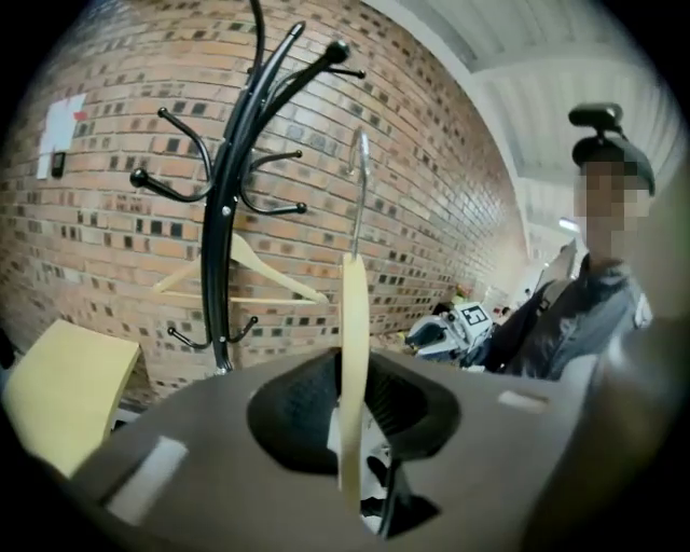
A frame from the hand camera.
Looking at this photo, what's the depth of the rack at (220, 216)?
20.1 centimeters or so.
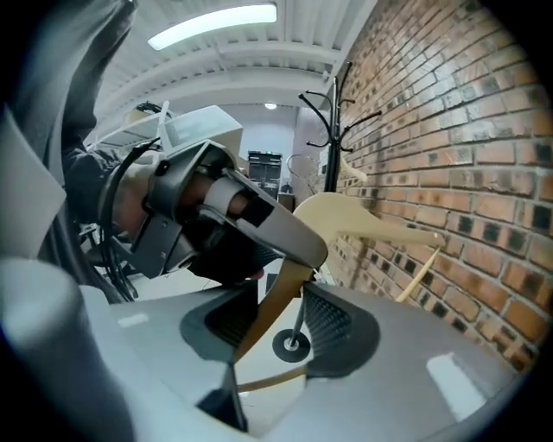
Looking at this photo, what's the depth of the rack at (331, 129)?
49.1 centimeters or so.
